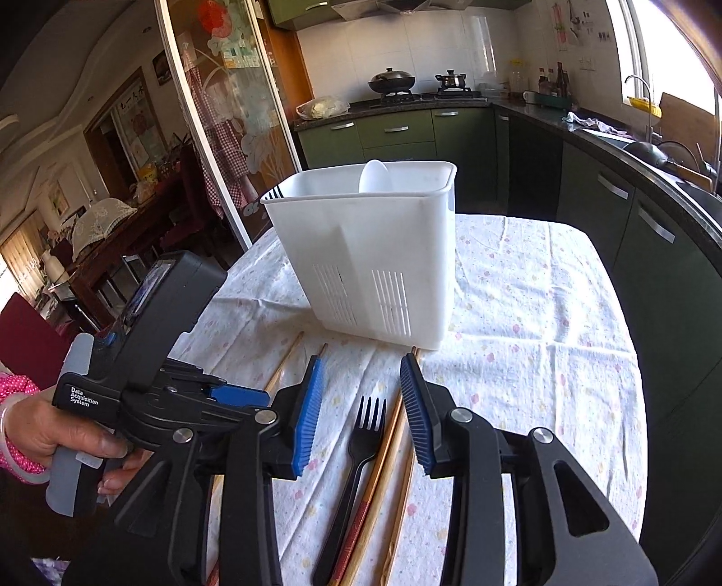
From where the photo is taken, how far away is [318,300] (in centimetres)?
26.5

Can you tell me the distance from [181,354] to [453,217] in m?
0.365

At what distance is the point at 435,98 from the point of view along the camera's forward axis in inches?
55.11

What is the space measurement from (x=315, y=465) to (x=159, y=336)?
15.7 centimetres

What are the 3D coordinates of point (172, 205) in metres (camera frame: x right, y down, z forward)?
(-1.404, -0.696, 1.677)

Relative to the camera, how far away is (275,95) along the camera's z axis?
4.313ft

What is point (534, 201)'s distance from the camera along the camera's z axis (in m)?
1.011

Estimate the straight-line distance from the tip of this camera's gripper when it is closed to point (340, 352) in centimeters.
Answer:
14.6

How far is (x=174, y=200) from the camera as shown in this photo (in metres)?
1.682

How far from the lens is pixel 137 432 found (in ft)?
0.296

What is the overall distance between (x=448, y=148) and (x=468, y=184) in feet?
0.938

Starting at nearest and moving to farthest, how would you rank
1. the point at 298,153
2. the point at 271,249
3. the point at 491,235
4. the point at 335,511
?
1. the point at 335,511
2. the point at 491,235
3. the point at 271,249
4. the point at 298,153

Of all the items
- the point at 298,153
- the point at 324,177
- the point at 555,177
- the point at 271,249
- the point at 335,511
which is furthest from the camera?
the point at 298,153

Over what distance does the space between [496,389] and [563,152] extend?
903 millimetres

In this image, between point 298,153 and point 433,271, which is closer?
point 433,271

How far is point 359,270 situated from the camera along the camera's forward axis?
0.210 meters

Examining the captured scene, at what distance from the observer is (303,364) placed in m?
0.273

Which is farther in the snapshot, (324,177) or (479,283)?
(479,283)

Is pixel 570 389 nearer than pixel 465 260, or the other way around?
pixel 570 389

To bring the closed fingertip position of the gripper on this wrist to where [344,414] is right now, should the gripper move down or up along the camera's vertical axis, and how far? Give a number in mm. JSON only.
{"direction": "down", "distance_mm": 63}

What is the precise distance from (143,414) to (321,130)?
1841mm

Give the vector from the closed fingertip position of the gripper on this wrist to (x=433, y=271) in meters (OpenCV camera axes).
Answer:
(0.049, -0.054, 0.052)

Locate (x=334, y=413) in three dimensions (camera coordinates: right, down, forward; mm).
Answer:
(-21, 100, 227)

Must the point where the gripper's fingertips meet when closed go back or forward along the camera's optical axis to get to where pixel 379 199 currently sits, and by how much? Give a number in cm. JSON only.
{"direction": "forward", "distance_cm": 2.7}

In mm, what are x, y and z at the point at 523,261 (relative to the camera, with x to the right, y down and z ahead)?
(212, -47, 312)

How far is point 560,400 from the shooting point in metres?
0.179

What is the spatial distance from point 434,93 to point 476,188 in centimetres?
74.8
